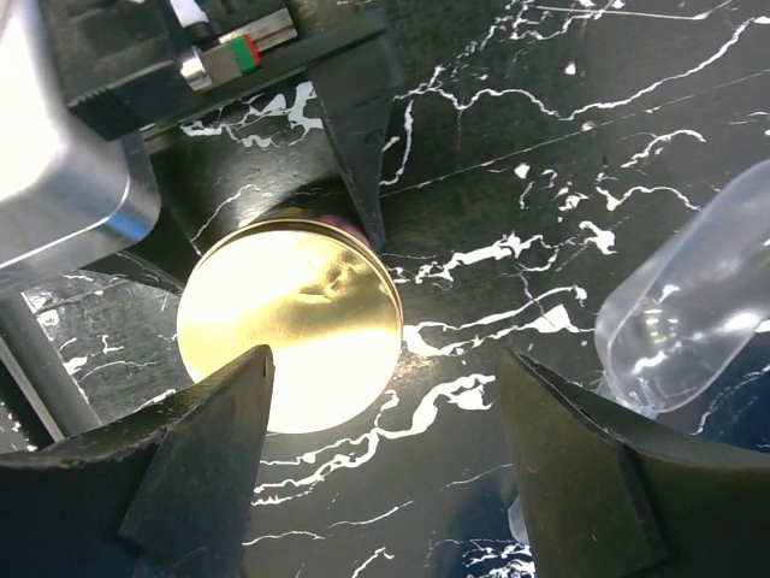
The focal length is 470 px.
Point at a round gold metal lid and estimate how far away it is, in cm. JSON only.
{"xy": [297, 288], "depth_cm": 16.6}
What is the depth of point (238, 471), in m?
0.115
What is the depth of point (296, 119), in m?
0.216
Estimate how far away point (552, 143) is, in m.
0.223
